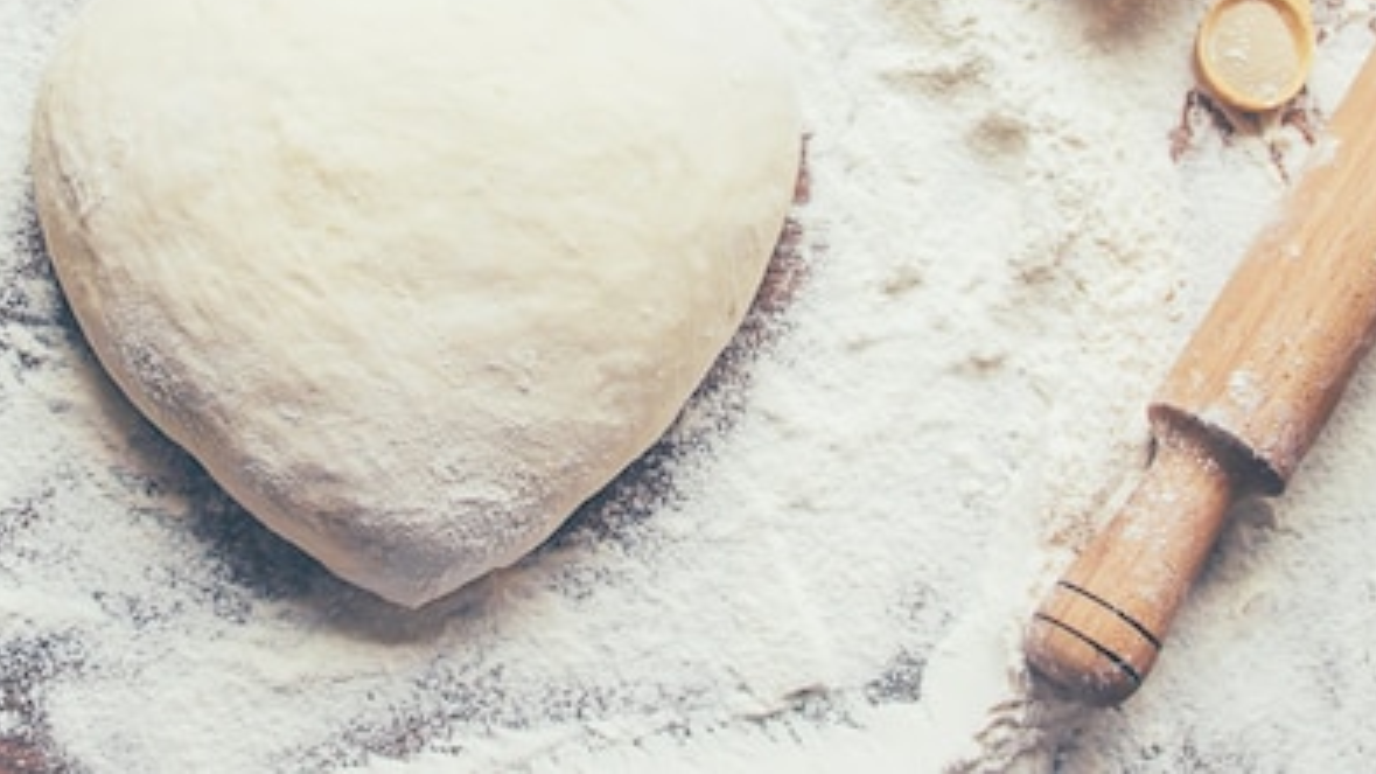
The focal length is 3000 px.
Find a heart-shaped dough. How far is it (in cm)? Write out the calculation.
Pixel: (414, 229)
Edge pixels: (50, 250), (786, 208)
Size in pixels = sqrt((786 - 50)^2 + (250 - 208)^2) = 737 px
Real size: about 19.6 cm
Depth = focal length * real size / size in pixels = 3000 * 19.6 / 737 = 79.8 cm
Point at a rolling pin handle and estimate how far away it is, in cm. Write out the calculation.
Pixel: (1139, 569)
Edge pixels: (1062, 695), (1216, 439)
Size in pixels = sqrt((1216 - 1062)^2 + (695 - 439)^2) = 299 px
Real size: about 7.9 cm
Depth = focal length * real size / size in pixels = 3000 * 7.9 / 299 = 79.3 cm
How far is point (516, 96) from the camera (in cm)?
80.3
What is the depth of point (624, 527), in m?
0.826
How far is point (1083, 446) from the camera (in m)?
0.826
